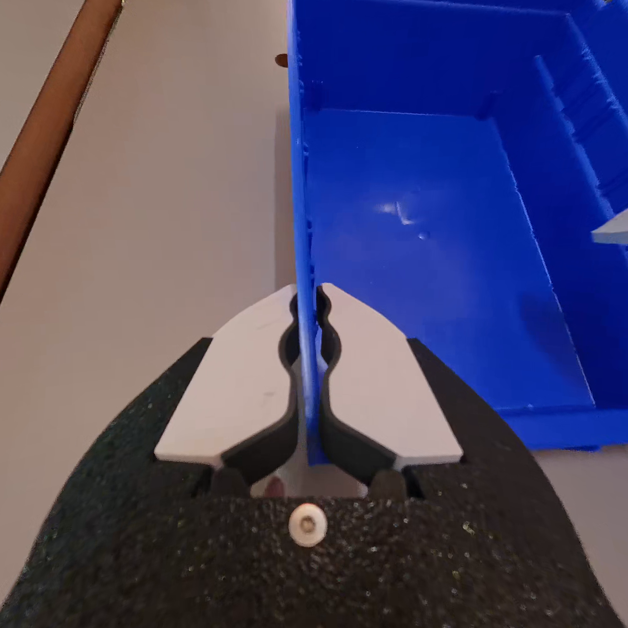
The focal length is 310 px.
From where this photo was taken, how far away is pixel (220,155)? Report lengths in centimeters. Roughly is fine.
25 cm
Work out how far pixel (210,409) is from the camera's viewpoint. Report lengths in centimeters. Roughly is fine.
7 cm
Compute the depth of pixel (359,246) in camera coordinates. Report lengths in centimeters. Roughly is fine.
23 cm
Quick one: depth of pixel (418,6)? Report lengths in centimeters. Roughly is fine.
22 cm
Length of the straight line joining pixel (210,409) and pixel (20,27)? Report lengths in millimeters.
375 mm
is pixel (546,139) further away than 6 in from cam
yes
